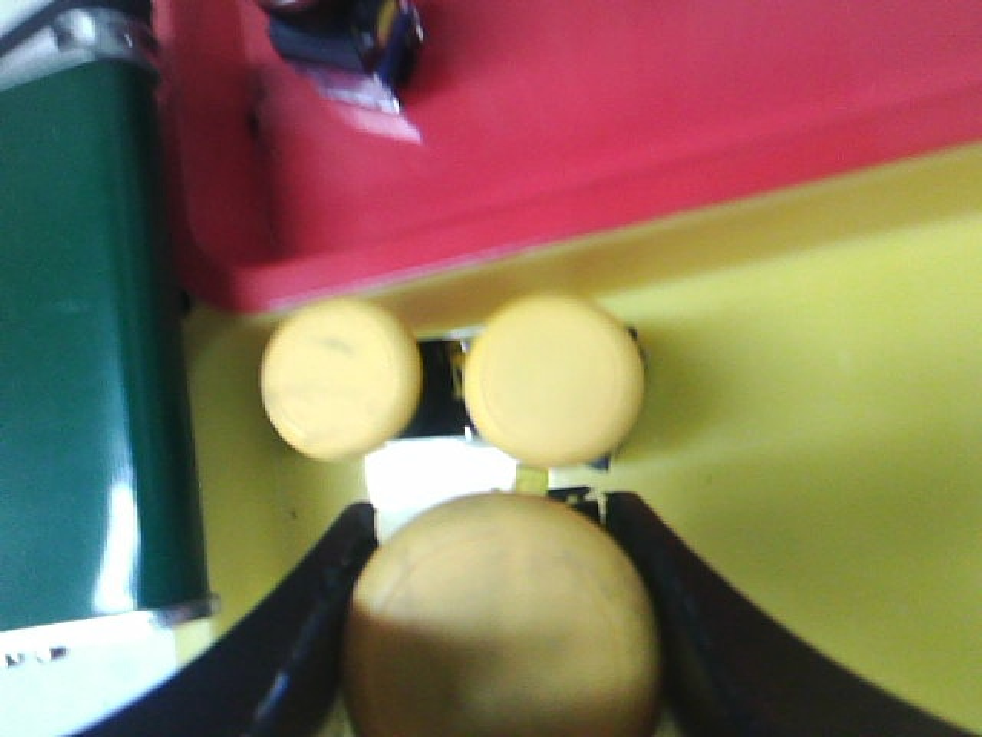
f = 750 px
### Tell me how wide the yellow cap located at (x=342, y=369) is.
1.5 in

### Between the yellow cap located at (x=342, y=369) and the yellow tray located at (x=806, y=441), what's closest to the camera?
the yellow cap

